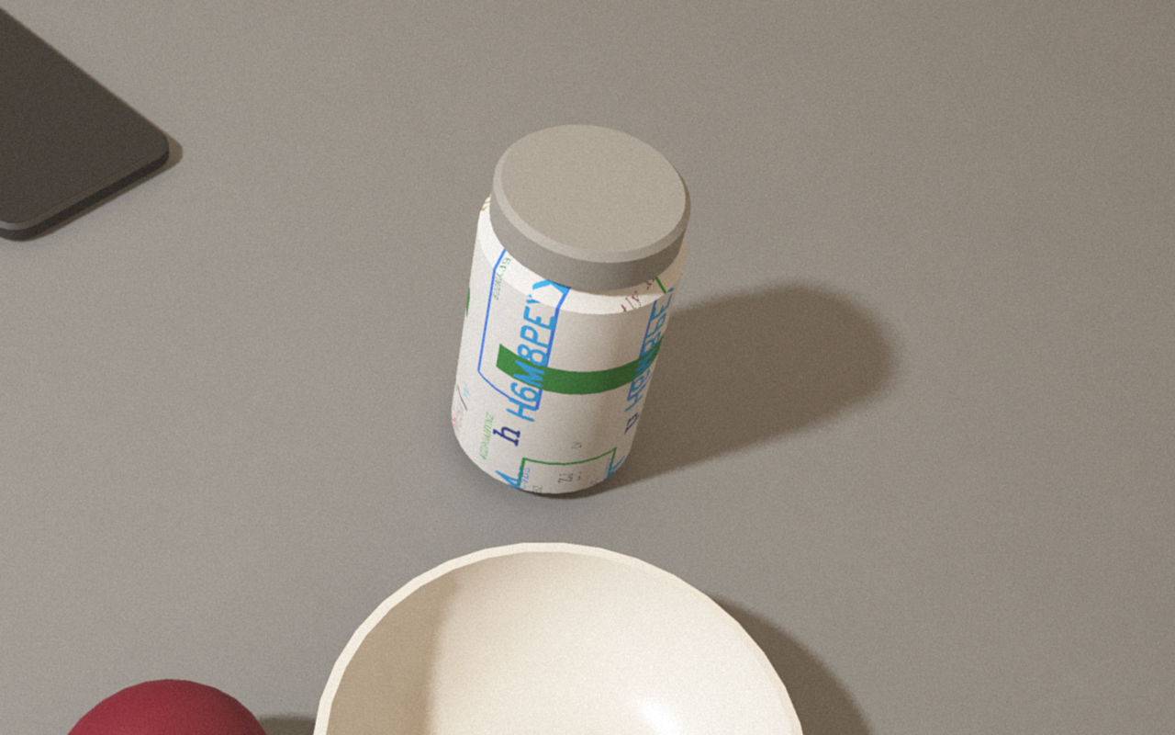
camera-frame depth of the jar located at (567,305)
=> 417 millimeters
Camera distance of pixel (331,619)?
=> 446 millimeters
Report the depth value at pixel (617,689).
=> 435 millimeters
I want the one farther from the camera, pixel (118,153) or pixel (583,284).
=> pixel (118,153)
